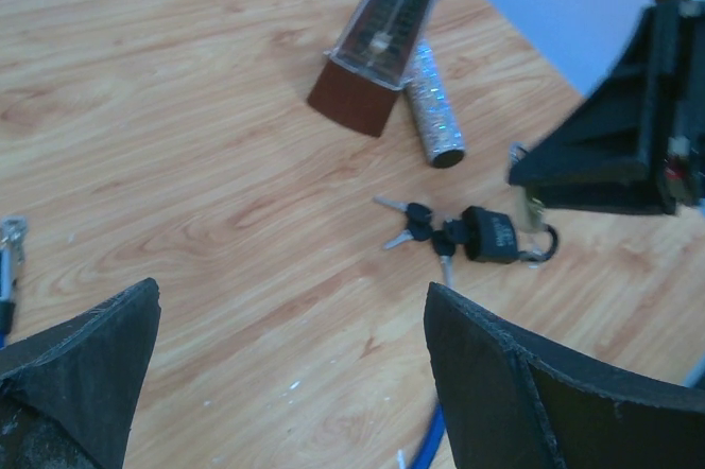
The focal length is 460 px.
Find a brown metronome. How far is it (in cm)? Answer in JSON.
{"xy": [357, 90], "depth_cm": 47.1}
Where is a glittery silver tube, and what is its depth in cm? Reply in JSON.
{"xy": [428, 101], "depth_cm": 51.3}
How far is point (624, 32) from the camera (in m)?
0.636
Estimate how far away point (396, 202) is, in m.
0.478
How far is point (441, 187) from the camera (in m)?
0.503
